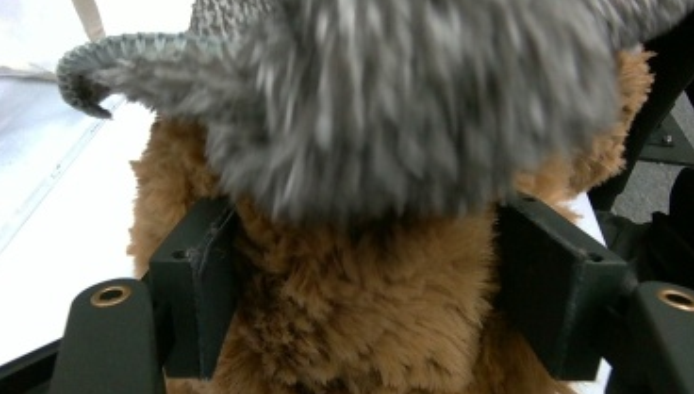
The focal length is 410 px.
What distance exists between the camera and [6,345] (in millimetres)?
168

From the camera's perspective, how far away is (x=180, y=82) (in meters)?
0.08

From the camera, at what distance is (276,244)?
8.0 centimetres

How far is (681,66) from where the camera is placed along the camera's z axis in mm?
380

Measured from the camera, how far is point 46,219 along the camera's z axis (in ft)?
0.69

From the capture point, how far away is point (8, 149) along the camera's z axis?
0.785 feet

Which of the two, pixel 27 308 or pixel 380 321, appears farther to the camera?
pixel 27 308

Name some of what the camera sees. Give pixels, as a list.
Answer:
- grey knit (381,82)

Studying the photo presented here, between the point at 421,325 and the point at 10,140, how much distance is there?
284 millimetres

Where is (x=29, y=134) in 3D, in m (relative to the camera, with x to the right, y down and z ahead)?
(-0.202, -0.040, 0.248)

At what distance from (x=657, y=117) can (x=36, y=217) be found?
0.54 meters

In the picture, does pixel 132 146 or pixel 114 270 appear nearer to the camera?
pixel 114 270

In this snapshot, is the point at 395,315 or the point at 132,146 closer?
the point at 395,315

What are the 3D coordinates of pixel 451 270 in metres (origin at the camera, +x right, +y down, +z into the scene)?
(0.020, 0.014, 0.081)

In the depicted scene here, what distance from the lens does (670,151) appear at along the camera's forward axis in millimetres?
1089

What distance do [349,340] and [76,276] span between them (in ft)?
0.56

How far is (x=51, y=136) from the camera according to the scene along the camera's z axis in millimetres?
248

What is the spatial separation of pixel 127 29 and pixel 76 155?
0.15m
